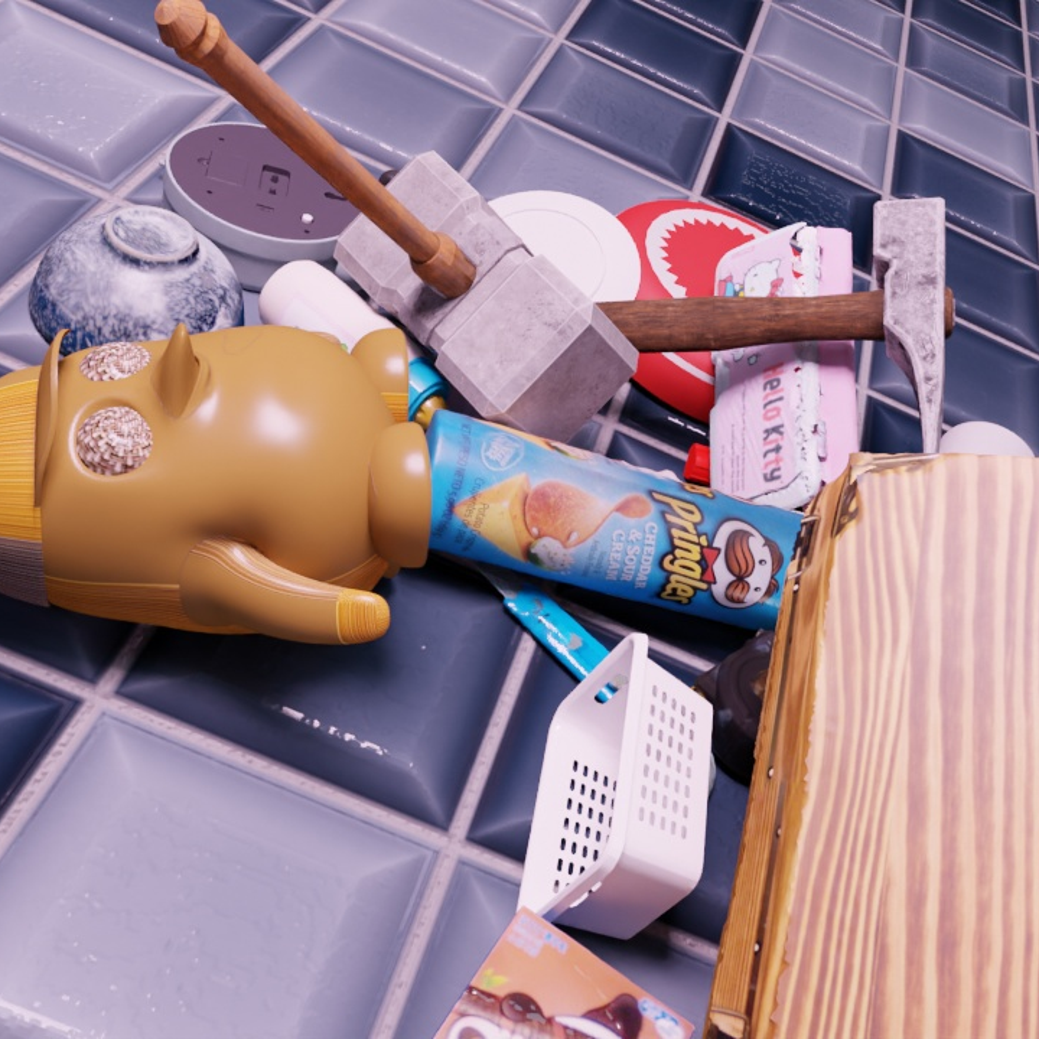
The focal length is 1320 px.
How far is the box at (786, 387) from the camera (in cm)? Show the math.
Edges: (786, 225), (786, 509)
Real size across the line of sight ≈ 17.6 cm
Size in the image = 509 - 225 = 284 px
Depth = focal length · real size / size in the image = 1320 · 17.6 / 284 = 81.8 cm
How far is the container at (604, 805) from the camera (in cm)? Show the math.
Edges: (642, 633), (590, 933)
Real size across the line of sight ≈ 13.6 cm
Size in the image = √((642 - 590)² + (933 - 633)²) = 304 px
Depth = focal length · real size / size in the image = 1320 · 13.6 / 304 = 59.1 cm
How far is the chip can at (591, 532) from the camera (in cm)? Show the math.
Edges: (430, 477), (789, 575)
Real size across the line of sight ≈ 20.0 cm
Size in the image = √((789 - 430)² + (575 - 477)²) = 372 px
Depth = focal length · real size / size in the image = 1320 · 20.0 / 372 = 71.0 cm
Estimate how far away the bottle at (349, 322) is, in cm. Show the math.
Edges: (267, 280), (444, 399)
Real size across the line of sight ≈ 12.1 cm
Size in the image = √((444 - 267)² + (399 - 280)²) = 213 px
Depth = focal length · real size / size in the image = 1320 · 12.1 / 213 = 75.0 cm
